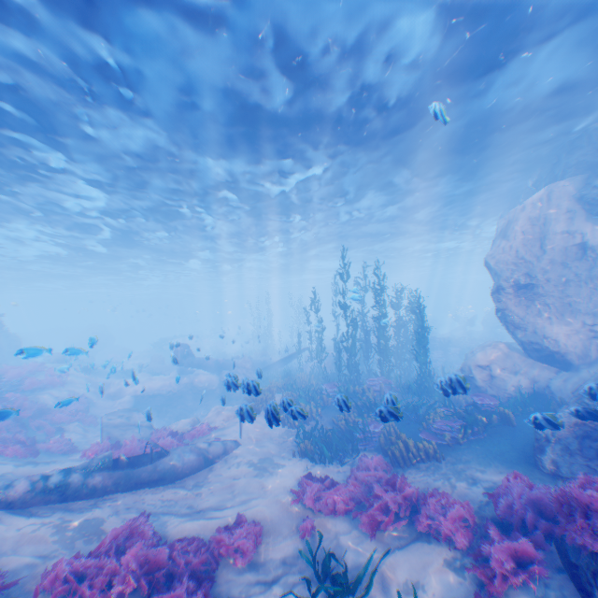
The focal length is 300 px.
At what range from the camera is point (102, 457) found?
8609 millimetres

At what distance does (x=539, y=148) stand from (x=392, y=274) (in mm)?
44988

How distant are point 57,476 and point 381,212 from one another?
22.7 meters

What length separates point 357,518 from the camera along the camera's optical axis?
7172 millimetres

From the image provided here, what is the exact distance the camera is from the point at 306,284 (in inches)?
2719

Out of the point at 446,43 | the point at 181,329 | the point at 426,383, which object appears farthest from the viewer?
the point at 181,329

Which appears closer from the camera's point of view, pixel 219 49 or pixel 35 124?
pixel 219 49

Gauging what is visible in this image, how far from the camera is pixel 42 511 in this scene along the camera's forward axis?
7.18m

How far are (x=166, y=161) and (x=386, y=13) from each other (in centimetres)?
1072

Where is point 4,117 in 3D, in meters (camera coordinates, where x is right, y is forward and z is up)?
(-10.60, 10.75, 6.53)

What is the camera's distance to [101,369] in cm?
2645

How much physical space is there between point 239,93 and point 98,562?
12.8 m

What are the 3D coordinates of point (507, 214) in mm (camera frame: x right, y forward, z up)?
(10744, 15383, 4350)

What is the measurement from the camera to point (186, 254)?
33312 millimetres

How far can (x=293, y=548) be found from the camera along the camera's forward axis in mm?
6555

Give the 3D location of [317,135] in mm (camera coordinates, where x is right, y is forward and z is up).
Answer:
(783, 12852, 7008)

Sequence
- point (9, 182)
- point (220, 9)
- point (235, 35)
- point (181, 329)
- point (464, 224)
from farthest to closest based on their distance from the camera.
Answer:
point (181, 329) > point (464, 224) > point (9, 182) > point (235, 35) > point (220, 9)

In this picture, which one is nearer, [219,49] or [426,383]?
[219,49]

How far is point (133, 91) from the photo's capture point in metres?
9.88

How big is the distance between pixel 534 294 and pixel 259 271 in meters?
38.2

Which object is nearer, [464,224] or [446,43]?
[446,43]

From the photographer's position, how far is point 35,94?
9812 millimetres

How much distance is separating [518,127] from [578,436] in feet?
41.0
